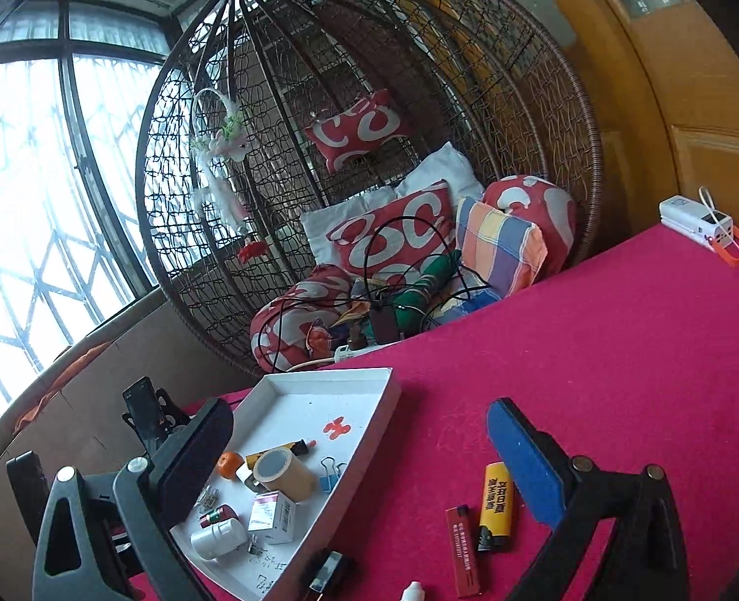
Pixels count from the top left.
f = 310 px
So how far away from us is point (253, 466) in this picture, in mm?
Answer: approximately 296 mm
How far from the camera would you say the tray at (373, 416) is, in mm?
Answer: approximately 294 mm
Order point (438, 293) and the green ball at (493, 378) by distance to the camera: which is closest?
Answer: green ball not found
